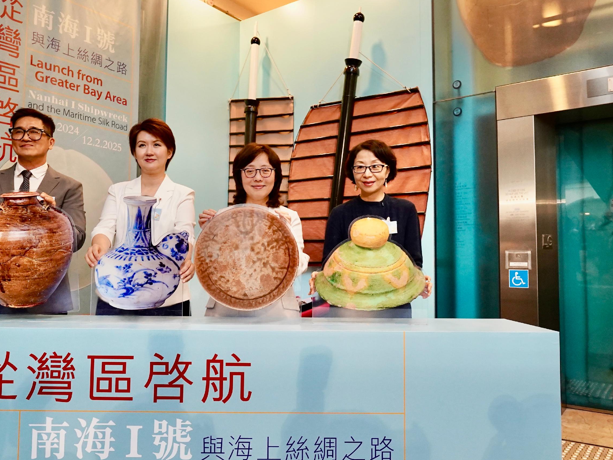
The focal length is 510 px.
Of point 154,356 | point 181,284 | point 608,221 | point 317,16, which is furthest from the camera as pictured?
point 317,16

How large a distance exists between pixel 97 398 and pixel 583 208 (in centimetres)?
373

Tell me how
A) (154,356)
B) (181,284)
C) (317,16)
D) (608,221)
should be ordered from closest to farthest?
(154,356)
(181,284)
(608,221)
(317,16)

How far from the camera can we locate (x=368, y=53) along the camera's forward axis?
4.37 meters

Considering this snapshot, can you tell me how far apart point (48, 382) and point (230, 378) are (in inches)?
20.6

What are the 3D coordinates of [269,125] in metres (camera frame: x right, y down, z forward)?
(-0.37, -0.98, 4.83)

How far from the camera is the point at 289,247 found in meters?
1.49

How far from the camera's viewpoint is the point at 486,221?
391 centimetres

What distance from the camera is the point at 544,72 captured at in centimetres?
374

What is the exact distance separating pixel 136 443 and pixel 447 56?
366cm

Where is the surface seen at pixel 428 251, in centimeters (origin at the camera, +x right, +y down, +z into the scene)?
(91, 16, 404)

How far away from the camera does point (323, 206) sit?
14.2ft

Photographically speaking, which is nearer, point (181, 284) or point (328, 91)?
point (181, 284)

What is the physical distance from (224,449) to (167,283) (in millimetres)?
514

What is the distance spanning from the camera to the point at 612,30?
3527mm

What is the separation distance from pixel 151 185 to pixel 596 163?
3.33m

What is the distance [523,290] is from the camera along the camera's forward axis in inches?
147

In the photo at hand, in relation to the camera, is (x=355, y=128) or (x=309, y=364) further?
(x=355, y=128)

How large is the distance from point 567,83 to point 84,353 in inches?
138

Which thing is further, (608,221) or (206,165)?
(206,165)

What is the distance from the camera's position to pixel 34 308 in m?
1.71

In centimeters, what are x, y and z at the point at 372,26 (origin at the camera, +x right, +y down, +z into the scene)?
(52, -169, 435)

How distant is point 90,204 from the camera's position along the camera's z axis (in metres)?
3.66
